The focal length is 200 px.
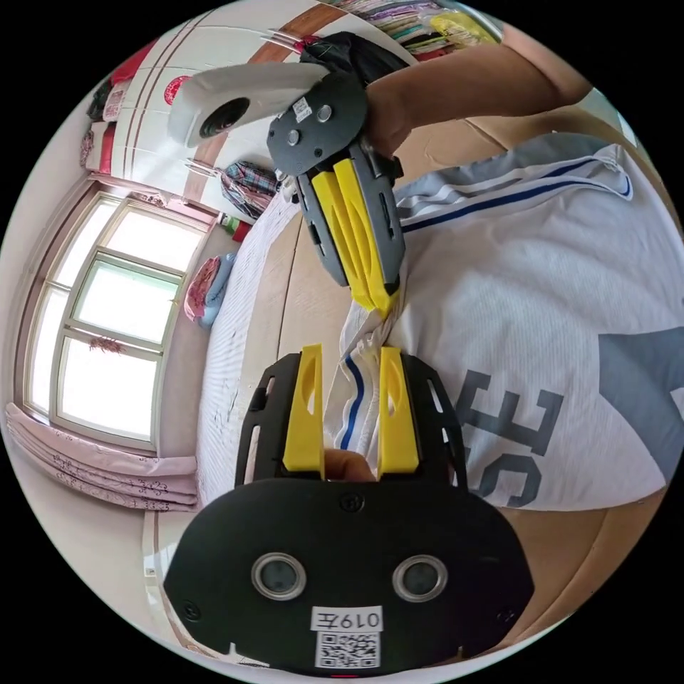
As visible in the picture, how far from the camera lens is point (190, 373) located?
77.26 inches

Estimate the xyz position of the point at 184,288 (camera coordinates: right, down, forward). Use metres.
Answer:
(-2.143, -0.788, 2.114)

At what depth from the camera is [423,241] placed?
23.7 centimetres

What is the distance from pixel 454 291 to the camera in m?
0.20

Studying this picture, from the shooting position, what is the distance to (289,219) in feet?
2.82

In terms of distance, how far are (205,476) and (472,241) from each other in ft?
6.73

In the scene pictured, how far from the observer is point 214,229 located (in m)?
2.45

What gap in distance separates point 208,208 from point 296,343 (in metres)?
3.60

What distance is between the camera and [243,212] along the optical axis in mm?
2128

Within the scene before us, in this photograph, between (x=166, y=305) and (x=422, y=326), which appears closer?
(x=422, y=326)

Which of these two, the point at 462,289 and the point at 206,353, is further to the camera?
the point at 206,353

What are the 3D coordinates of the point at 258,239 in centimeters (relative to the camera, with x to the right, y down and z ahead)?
(-66.5, -83.7, 133.0)

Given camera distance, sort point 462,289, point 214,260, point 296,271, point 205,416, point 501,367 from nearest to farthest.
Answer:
point 501,367 → point 462,289 → point 296,271 → point 205,416 → point 214,260

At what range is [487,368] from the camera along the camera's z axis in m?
0.17

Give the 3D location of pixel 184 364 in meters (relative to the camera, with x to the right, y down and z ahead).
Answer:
(-1.916, 0.200, 1.936)

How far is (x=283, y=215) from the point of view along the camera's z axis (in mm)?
981

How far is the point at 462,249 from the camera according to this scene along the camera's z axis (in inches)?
7.71

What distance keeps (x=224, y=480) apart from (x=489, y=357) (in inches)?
49.39

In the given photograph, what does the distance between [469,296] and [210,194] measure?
3292 millimetres

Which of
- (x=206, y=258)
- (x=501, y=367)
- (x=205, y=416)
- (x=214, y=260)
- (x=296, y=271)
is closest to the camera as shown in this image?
(x=501, y=367)

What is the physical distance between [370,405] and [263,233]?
151.2 cm

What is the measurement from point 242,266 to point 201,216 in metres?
2.26

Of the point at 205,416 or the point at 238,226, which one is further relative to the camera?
the point at 238,226
